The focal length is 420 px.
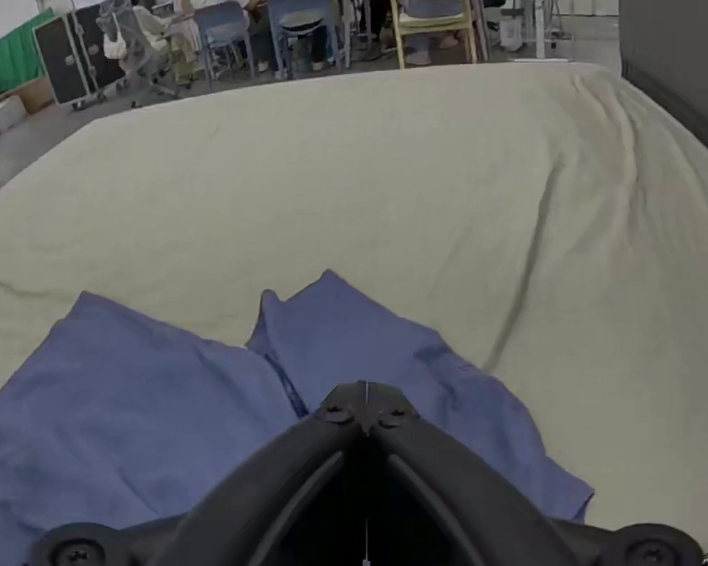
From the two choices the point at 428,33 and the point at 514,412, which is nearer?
the point at 514,412

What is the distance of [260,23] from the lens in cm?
303.3

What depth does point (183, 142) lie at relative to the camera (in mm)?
988

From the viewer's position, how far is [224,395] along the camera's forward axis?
39.8 centimetres

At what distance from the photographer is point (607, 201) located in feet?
1.680

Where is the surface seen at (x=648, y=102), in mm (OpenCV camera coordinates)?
(688, -394, 747)

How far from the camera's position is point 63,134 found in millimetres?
3653

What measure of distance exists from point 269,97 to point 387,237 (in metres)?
0.850

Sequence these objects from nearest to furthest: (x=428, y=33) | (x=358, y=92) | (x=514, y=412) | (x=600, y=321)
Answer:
(x=514, y=412)
(x=600, y=321)
(x=358, y=92)
(x=428, y=33)

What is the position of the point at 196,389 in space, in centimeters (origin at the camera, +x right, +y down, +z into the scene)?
(-16.1, 11.3, 40.7)

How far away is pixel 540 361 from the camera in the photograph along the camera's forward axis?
366 millimetres

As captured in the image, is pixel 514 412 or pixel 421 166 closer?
pixel 514 412

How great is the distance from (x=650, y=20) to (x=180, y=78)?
4367mm

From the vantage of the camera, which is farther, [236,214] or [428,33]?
[428,33]

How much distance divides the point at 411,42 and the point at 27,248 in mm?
3015

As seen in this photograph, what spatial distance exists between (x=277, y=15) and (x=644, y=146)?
2837 millimetres

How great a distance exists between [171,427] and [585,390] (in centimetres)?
38.4

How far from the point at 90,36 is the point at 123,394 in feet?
18.846

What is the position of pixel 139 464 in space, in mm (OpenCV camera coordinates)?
(-197, 176, 340)

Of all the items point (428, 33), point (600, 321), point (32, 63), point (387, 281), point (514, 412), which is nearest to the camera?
point (514, 412)

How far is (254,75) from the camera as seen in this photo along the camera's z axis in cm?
351.0

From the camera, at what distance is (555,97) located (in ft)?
2.687

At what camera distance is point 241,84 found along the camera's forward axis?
346.2 cm
